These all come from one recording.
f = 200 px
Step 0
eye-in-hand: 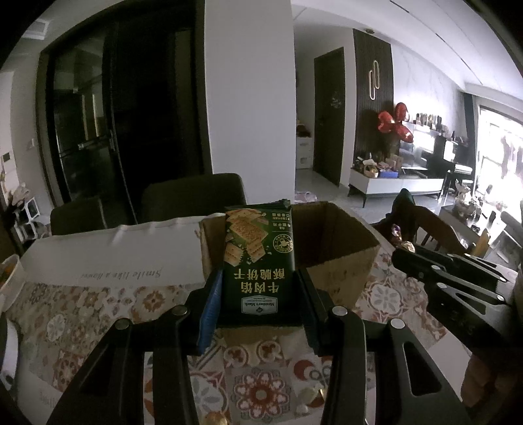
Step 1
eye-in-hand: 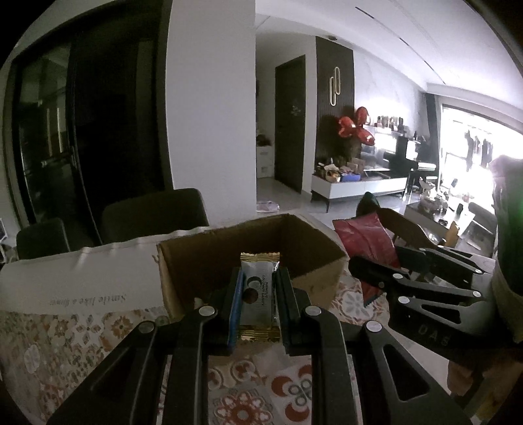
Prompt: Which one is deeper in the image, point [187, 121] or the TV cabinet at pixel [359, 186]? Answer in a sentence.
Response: Between the TV cabinet at pixel [359, 186] and point [187, 121], the one lying at greater depth is the TV cabinet at pixel [359, 186].

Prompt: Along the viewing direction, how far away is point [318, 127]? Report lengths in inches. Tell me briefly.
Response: Point [318, 127] lies at roughly 88.0 in from the camera.

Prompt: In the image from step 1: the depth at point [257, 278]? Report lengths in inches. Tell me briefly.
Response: The distance between the lens and point [257, 278] is 4.7 in.

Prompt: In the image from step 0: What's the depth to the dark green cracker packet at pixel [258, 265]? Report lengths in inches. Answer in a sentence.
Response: Judging by eye, the dark green cracker packet at pixel [258, 265] is 4.6 in from the camera.

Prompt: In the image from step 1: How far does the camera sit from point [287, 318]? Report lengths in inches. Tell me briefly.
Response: The scene depth at point [287, 318] is 3.1 in.

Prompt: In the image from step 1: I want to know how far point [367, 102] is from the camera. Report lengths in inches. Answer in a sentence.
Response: The estimated depth of point [367, 102] from the camera is 88.9 in.

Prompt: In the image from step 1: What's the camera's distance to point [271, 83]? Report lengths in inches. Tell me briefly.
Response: Point [271, 83] appears at a camera distance of 115.8 in.

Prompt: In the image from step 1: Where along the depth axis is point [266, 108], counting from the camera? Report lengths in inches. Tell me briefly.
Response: The range from the camera to point [266, 108] is 130.9 in.

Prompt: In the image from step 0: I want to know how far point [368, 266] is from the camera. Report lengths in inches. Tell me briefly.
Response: Looking through the camera, point [368, 266] is about 9.5 in away.

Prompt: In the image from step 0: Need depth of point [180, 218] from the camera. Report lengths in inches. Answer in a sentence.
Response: From where the picture was taken, point [180, 218] is about 24.3 in away.

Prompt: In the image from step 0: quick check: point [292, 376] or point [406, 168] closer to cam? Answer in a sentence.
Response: Comparing point [292, 376] and point [406, 168], the smaller distance from the camera belongs to point [292, 376].

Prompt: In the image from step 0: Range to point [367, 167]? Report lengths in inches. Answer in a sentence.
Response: Judging by eye, point [367, 167] is 79.2 in from the camera.

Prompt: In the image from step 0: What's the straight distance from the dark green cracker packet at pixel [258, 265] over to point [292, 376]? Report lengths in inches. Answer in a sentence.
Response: As the crow flies, the dark green cracker packet at pixel [258, 265] to point [292, 376] is 8.8 in.

